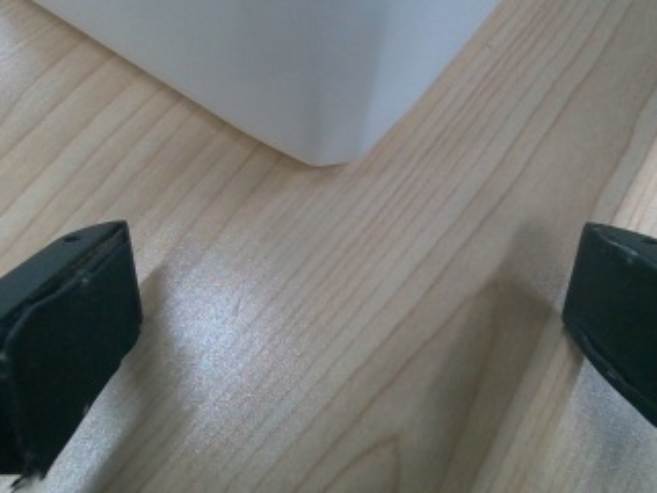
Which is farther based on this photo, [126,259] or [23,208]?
[23,208]

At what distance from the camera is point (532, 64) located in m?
0.13

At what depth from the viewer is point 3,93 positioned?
12.0 cm

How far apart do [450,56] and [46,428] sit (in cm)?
12.4

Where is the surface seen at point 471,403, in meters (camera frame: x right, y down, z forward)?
(0.029, 0.032, 0.092)

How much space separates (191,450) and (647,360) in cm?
8.2

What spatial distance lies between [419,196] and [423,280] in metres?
0.02

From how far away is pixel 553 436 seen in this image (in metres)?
0.09

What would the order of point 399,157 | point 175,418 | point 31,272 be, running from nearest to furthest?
point 31,272 → point 175,418 → point 399,157

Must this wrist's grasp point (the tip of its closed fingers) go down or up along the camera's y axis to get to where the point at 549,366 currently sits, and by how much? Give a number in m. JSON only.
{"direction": "down", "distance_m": 0.018}

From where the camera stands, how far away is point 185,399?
0.298 ft

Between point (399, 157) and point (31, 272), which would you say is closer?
point (31, 272)

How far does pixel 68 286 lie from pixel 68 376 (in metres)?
0.01

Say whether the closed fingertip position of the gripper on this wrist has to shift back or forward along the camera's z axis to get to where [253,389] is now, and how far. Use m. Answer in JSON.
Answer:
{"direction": "back", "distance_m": 0.022}

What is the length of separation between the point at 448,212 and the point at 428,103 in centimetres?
3.3

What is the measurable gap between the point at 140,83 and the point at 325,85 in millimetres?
71

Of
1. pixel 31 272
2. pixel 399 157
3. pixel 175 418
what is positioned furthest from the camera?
pixel 399 157

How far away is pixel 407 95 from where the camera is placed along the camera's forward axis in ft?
0.33

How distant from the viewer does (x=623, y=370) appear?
7.5 centimetres

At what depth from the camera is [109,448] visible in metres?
0.09

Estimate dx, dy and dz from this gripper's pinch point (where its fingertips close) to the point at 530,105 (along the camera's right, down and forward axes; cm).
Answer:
(4.7, -4.6, 0.9)

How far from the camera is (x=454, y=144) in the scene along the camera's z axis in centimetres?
11.7

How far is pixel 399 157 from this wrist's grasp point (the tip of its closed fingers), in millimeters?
32

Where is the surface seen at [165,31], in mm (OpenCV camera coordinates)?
(-33, -44, 90)

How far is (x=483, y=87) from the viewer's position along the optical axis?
4.92 inches

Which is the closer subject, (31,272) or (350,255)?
(31,272)

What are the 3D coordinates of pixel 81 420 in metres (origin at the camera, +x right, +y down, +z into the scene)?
(-0.038, 0.027, 0.068)
